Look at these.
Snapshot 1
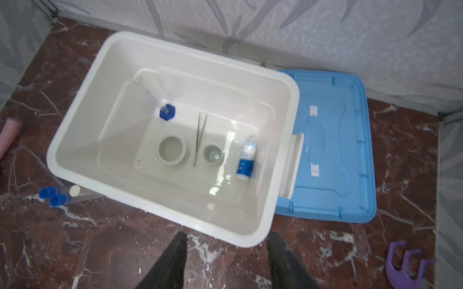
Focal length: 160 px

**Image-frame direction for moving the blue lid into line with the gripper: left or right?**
left

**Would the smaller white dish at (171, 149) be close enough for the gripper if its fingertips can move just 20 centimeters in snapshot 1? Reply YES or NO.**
NO.

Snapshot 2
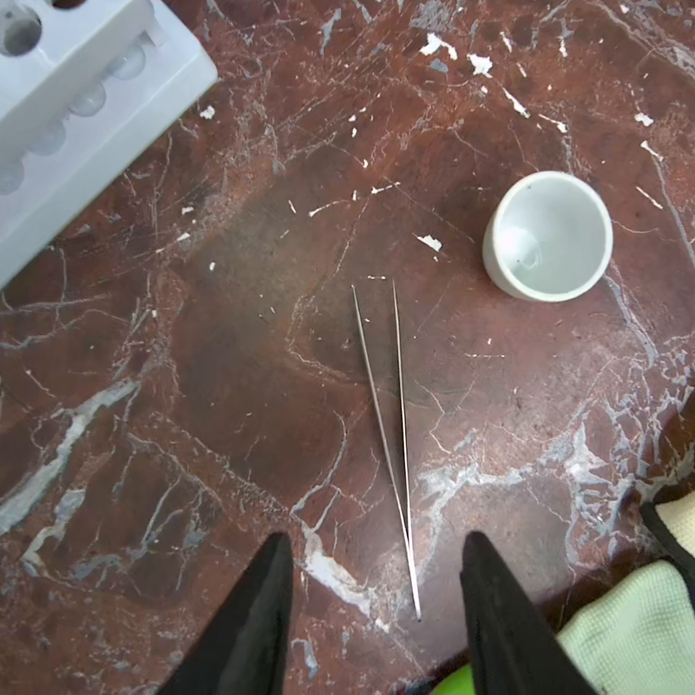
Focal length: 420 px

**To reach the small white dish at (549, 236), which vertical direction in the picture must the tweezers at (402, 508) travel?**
up

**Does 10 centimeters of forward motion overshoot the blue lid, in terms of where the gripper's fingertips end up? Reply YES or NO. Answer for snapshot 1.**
NO.

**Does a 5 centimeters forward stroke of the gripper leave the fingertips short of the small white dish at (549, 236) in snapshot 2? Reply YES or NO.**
YES.

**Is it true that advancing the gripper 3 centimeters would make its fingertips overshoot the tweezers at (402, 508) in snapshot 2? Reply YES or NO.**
NO.

